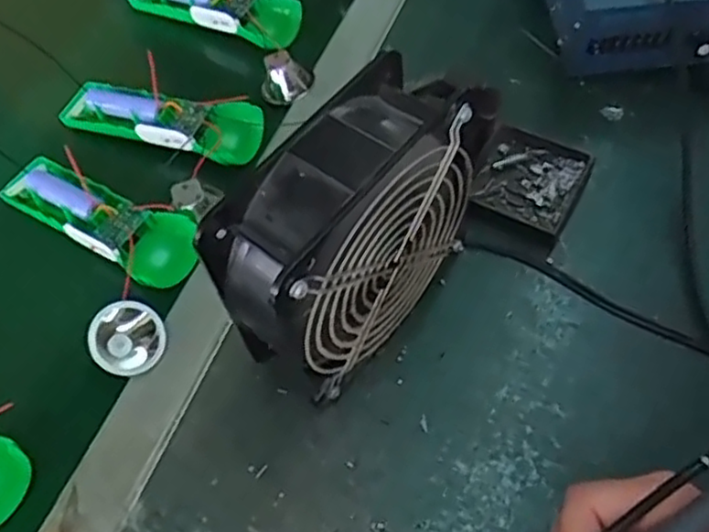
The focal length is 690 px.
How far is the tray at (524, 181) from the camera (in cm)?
48.2
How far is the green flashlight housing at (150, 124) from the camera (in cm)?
52.2
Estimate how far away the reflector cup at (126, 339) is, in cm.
42.9
